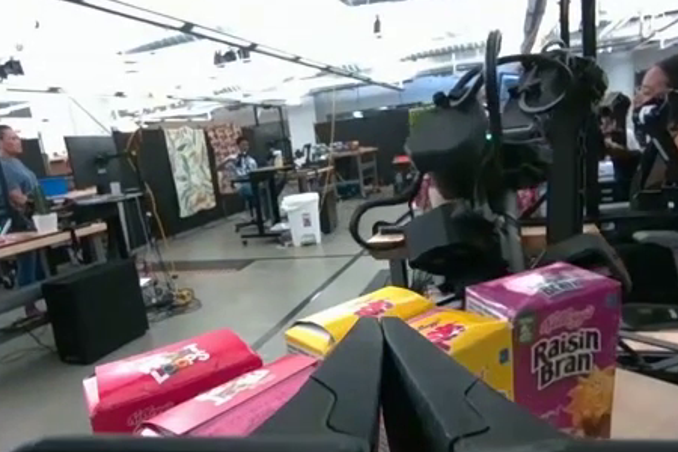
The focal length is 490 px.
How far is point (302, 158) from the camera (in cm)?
587.1
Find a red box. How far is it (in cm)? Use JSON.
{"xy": [136, 386], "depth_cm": 20.3}
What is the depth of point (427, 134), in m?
0.382
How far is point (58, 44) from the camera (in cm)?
487.3
